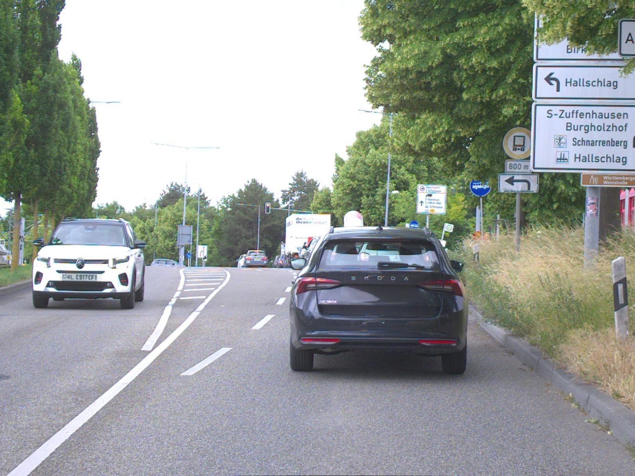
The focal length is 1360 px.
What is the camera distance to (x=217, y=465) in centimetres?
852

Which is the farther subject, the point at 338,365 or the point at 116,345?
the point at 116,345

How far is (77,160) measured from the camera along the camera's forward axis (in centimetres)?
4785

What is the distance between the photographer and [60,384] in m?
12.5

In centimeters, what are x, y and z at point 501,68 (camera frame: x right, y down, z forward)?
(320, -293, 2360)

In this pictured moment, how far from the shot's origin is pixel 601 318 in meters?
14.6

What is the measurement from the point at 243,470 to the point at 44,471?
120 cm

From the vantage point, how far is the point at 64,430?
387 inches

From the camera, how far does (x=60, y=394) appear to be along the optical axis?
1180cm

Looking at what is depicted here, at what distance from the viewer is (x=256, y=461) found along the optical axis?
8.56 m

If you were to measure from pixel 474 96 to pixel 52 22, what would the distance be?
19.9 meters

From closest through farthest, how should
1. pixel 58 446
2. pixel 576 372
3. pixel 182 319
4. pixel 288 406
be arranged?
1. pixel 58 446
2. pixel 288 406
3. pixel 576 372
4. pixel 182 319

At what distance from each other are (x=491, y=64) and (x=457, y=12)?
207 cm

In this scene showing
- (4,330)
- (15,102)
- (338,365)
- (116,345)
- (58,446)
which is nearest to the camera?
(58,446)

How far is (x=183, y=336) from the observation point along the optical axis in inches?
702

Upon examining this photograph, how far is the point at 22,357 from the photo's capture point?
14.9 m

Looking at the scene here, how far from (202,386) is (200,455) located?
368cm

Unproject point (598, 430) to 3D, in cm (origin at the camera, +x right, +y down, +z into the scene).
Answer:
(209, 143, 1013)

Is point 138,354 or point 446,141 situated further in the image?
point 446,141

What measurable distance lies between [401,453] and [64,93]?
3373 centimetres

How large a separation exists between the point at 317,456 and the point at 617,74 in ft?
45.5

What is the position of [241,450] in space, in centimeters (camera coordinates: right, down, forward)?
(-51, 142, 912)

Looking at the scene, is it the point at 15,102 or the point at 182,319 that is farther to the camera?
the point at 15,102
